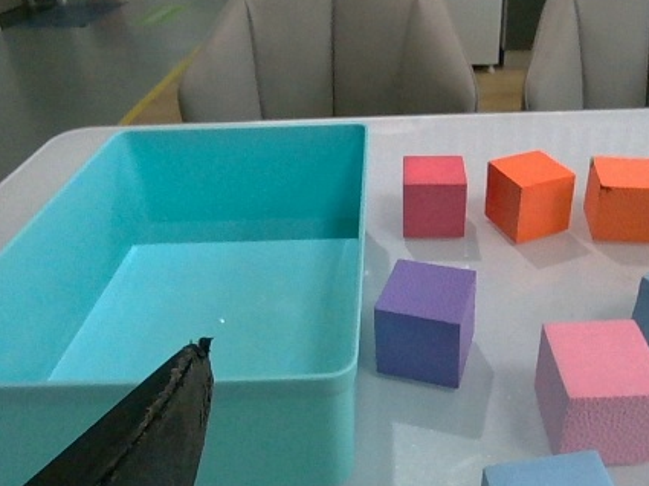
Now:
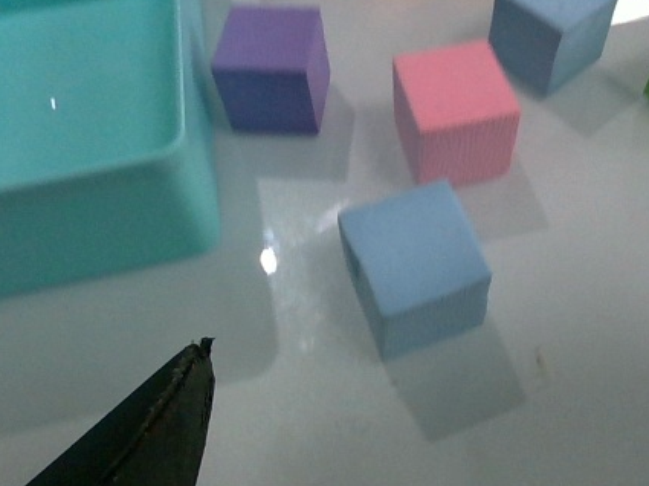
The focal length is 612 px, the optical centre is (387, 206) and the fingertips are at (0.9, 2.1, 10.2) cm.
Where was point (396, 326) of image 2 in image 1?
out of view
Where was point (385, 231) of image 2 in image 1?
out of view
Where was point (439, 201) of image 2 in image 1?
[591, 473]
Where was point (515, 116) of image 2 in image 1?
out of view
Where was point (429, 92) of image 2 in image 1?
[579, 361]
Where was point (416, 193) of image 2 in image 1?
[565, 459]
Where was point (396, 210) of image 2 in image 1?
[544, 473]
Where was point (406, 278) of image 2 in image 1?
out of view
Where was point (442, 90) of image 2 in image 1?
[591, 361]
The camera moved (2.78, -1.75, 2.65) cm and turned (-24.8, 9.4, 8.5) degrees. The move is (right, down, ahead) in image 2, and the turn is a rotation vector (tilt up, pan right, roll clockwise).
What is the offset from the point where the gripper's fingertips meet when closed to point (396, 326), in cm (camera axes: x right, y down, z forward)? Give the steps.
In image 1: out of view, so can't triangulate
Depth by eye ≈ 28.3 cm
Right of the camera = (x − centre x) × depth / focal length = (396 − 387) × 28.3 / 612 = 0.4 cm
Down from the camera = (y − centre y) × depth / focal length = (326 − 206) × 28.3 / 612 = 5.5 cm
Offset = (right, down, depth) − fingertips = (0.4, 5.5, 28.3) − (0.9, 2.1, 10.2) = (-0.5, 3.4, 18.1) cm
Is that point where the fingertips would close? no
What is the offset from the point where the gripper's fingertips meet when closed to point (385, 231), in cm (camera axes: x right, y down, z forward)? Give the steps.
In image 1: out of view, so can't triangulate
Depth by eye ≈ 29.2 cm
Right of the camera = (x − centre x) × depth / focal length = (385 − 387) × 29.2 / 612 = -0.1 cm
Down from the camera = (y − centre y) × depth / focal length = (231 − 206) × 29.2 / 612 = 1.2 cm
Offset = (right, down, depth) − fingertips = (-0.1, 1.2, 29.2) − (0.9, 2.1, 10.2) = (-1.0, -0.9, 19.0) cm
Is that point where the fingertips would close? no
